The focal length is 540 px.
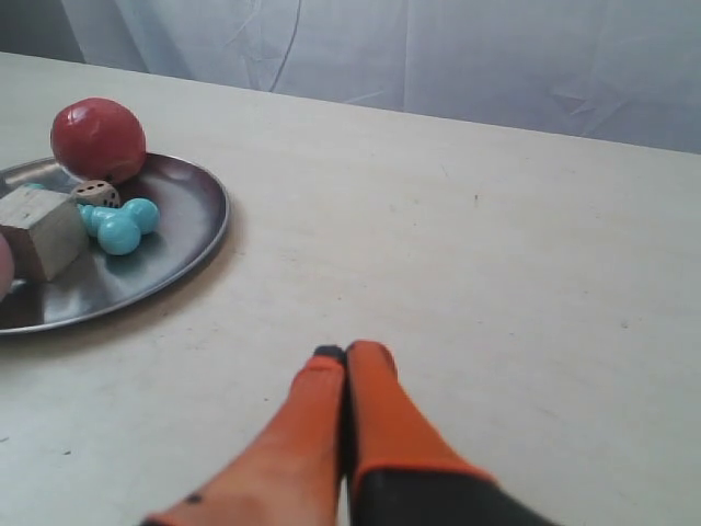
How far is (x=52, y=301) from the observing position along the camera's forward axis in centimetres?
39.5

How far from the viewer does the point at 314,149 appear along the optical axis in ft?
1.97

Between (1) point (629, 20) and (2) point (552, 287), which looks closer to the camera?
(2) point (552, 287)

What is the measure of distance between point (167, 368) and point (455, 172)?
346 millimetres

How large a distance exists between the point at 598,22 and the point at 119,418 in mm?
667

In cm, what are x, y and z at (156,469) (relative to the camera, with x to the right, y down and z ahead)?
(-10.3, 12.2, 29.1)

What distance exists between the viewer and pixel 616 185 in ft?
1.76

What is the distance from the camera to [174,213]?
489mm

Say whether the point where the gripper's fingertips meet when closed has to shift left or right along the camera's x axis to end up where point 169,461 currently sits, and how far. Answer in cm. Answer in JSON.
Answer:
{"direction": "left", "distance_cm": 9.7}

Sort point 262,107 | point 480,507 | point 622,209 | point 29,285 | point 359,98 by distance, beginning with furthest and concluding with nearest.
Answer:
point 359,98, point 262,107, point 622,209, point 29,285, point 480,507

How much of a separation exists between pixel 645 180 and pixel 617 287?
18.9 cm

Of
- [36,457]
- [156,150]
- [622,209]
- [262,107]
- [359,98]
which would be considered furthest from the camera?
[359,98]

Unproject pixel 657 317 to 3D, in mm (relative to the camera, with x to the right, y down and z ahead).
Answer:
(220, 54, 388)

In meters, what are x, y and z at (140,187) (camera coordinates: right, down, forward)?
(-0.201, -0.051, 0.524)

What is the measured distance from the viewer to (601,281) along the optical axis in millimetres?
419

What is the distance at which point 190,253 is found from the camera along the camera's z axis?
1.428 feet

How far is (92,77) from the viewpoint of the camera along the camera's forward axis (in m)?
0.79

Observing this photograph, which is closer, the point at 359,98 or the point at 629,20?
the point at 629,20

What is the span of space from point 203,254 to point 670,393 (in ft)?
1.09

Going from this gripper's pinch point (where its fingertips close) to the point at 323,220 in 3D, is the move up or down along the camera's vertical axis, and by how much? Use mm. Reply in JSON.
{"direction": "up", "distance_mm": 50}

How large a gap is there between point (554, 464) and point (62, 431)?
0.28 m

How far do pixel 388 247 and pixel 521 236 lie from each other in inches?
4.60

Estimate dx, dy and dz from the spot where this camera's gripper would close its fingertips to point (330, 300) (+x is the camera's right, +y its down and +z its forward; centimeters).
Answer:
(-1.3, 1.2, 27.9)

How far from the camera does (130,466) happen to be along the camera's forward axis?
0.29 metres

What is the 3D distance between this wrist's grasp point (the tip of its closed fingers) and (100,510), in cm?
22.3

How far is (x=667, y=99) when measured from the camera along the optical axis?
2.228 ft
